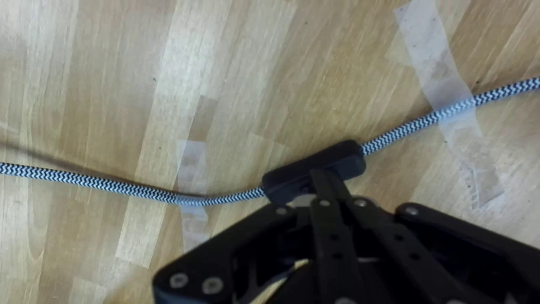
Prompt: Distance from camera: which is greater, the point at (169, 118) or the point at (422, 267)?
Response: The point at (169, 118).

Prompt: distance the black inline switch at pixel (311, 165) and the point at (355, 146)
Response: 0.025m.

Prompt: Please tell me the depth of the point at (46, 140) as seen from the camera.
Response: 0.191m.

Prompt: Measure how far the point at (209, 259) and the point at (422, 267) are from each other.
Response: 0.060m.

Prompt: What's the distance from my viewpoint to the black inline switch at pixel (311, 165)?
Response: 0.166m.

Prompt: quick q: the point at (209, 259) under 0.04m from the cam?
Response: Nope.

